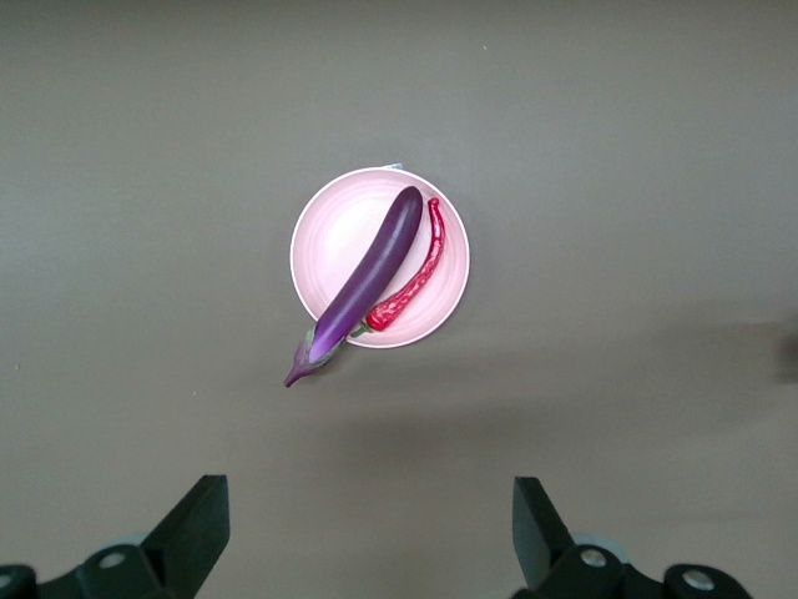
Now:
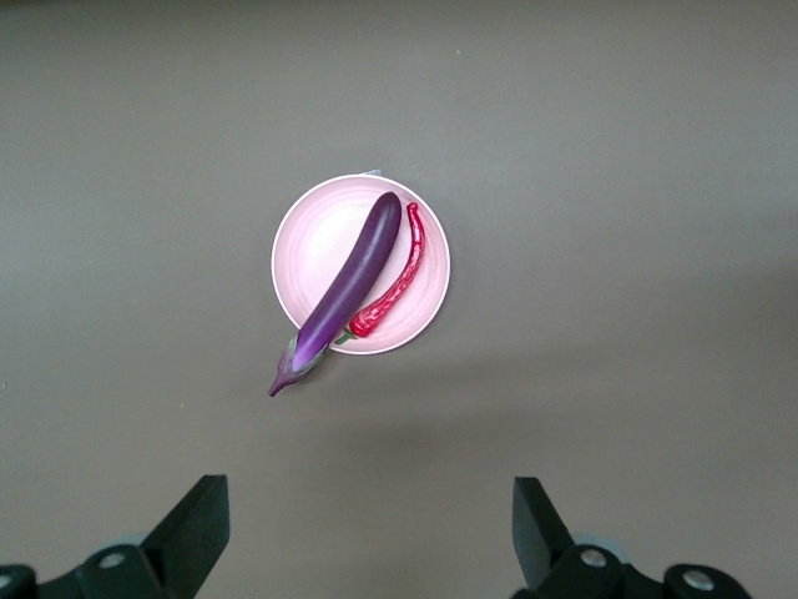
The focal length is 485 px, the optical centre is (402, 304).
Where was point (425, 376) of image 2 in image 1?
[440, 371]
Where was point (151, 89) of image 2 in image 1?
[173, 75]
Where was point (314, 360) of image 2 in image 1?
[331, 351]
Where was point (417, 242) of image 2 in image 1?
[436, 237]
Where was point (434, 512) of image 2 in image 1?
[444, 507]
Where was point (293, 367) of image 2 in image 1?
[310, 358]
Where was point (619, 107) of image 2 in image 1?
[643, 109]
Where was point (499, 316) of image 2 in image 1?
[516, 314]
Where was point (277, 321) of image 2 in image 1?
[294, 312]
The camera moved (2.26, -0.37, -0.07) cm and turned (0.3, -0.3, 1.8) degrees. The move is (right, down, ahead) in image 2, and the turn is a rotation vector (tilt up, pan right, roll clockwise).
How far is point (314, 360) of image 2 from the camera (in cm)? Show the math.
Same point in image 1: (331, 351)
Lens distortion: small
Without the rotation = (331, 351) rotated by (-0.3, 0.3, -1.8) degrees = (335, 356)
Parallax in x = 335 - 314 = 21 px
Pixels from centre = 335 - 402 = -67 px
Depth = (focal length * move right - pixels from centre * move ahead) / parallax = (485 * 2.26 - (-67) * (-0.07)) / 21 = (1096.1 - 4.69) / 21 = 1091.41 / 21 = 52.0 cm
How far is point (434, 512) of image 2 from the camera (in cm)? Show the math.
Same point in image 1: (444, 507)
Lens distortion: small
Without the rotation = (444, 507) rotated by (-0.3, 0.3, -1.8) degrees = (453, 509)
Parallax in x = 453 - 434 = 19 px
Pixels from centre = 453 - 402 = 51 px
Depth = (focal length * move right - pixels from centre * move ahead) / parallax = (485 * 2.26 - 51 * (-0.07)) / 19 = (1096.1 - (-3.57)) / 19 = 1099.67 / 19 = 57.9 cm
